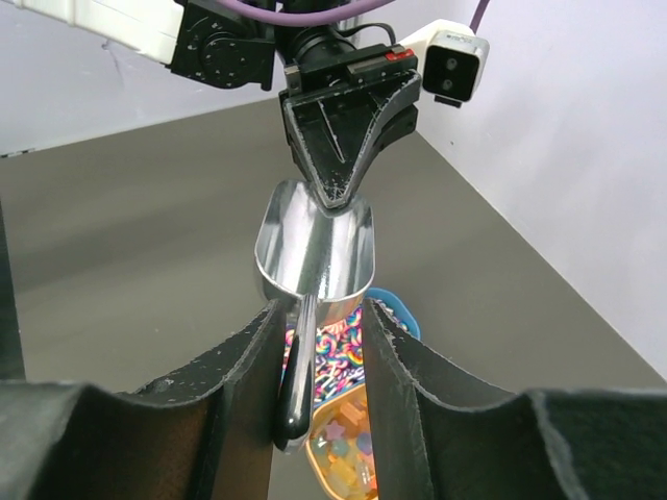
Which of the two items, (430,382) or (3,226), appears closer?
(430,382)

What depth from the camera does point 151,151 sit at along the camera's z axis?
2.278 ft

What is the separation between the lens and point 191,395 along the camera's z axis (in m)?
0.07

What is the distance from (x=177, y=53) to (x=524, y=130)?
0.50 meters

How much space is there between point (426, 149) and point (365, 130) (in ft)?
1.74

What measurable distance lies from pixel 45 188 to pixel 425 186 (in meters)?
0.61

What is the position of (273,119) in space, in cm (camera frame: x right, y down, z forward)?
(-11.5, -25.7, 78.1)

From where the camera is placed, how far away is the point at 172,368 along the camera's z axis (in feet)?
1.57

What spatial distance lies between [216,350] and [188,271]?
492mm

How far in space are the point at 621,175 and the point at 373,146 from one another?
39.7cm

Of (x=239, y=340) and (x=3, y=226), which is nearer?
(x=239, y=340)

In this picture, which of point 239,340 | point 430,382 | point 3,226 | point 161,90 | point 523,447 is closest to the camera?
point 523,447

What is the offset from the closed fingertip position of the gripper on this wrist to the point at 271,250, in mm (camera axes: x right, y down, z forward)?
(-28, -22, 58)

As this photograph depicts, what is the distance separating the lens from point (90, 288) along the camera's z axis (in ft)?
1.74

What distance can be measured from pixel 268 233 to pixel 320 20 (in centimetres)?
17.8

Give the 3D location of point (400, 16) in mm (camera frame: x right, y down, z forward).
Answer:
(125, -440, 750)

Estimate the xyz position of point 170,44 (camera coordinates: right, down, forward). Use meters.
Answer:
(-0.119, -0.153, 0.295)

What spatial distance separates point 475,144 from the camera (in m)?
0.69

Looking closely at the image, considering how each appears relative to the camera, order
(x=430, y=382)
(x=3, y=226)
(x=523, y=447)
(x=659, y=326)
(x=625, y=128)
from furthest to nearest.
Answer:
1. (x=3, y=226)
2. (x=659, y=326)
3. (x=625, y=128)
4. (x=430, y=382)
5. (x=523, y=447)

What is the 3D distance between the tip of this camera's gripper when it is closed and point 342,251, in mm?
79

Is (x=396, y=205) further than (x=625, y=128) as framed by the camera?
Yes

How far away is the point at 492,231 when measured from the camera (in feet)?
2.18

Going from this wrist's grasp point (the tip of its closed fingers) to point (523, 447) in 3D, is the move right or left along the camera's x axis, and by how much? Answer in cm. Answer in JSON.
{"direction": "right", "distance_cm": 2.1}

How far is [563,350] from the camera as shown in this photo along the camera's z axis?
0.54 meters

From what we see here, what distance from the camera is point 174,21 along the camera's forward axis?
28.5 centimetres

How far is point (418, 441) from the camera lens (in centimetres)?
6.2

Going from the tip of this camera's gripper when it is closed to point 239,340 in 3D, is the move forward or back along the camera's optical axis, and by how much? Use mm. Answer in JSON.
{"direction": "back", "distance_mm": 46}
